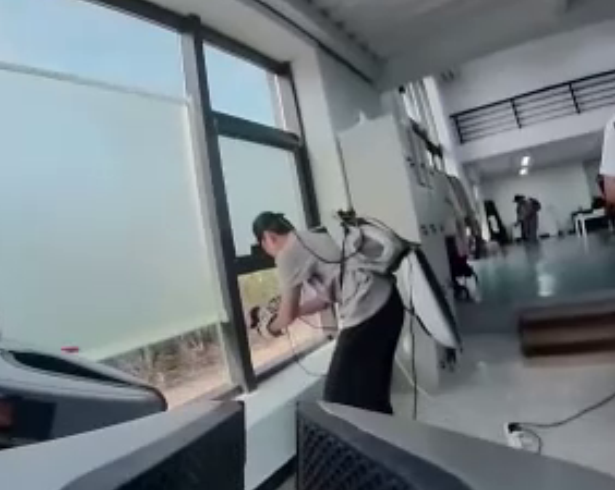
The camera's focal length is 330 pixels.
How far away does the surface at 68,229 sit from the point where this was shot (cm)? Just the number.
109.7
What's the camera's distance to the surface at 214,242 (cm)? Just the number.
165.9
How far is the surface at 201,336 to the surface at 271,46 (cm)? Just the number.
199.8
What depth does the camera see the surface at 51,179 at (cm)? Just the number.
105.0
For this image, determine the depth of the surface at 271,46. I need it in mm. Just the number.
2150
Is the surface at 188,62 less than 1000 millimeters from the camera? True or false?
False
